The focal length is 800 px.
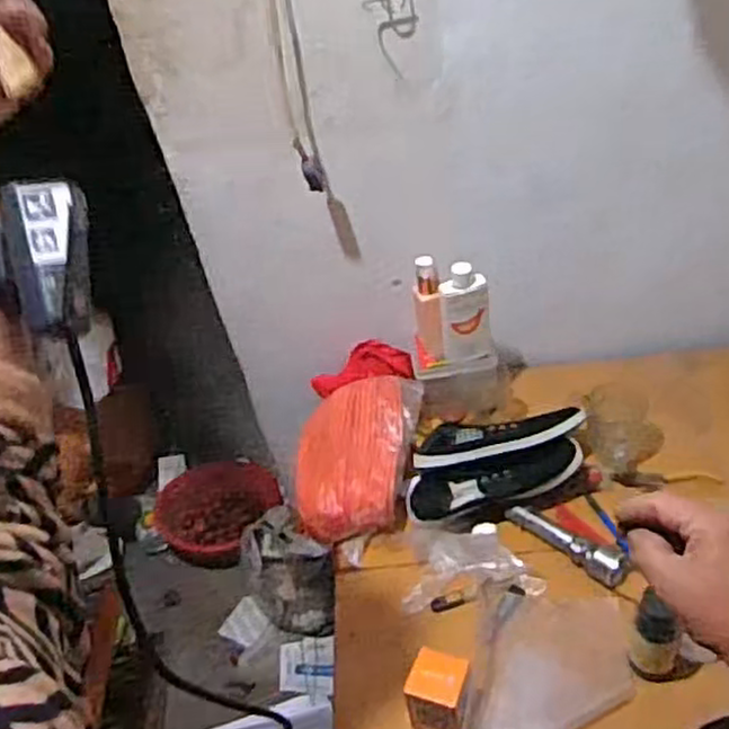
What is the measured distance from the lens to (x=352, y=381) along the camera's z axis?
1.20 meters

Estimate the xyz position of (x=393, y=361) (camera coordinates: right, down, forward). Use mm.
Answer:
(47, -5, 1205)

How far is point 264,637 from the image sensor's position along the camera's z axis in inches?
57.85

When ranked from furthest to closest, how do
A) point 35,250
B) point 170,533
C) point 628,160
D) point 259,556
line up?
point 170,533
point 259,556
point 628,160
point 35,250

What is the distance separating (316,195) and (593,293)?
17.10 inches

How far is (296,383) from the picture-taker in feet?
4.12

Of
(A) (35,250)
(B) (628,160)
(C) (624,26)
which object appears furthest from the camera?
(B) (628,160)

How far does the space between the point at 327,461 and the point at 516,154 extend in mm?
473

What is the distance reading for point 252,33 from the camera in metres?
0.91

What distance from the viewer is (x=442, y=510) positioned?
106.4cm

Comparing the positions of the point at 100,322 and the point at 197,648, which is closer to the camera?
the point at 197,648

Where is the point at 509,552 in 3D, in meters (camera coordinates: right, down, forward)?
(0.184, 0.236, 0.996)

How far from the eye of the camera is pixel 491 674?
89.7 cm

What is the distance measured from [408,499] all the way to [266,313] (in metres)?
0.34

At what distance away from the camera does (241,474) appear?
66.86 inches

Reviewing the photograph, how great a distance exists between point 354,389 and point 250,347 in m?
0.19

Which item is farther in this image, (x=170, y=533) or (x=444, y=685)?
(x=170, y=533)

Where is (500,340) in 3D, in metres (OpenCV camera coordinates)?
(0.212, -0.037, 1.227)

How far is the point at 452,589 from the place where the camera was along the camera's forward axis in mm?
976

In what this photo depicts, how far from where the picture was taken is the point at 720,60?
0.96 m

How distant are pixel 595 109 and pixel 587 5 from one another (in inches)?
5.33

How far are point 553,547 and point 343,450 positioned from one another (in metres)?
0.30
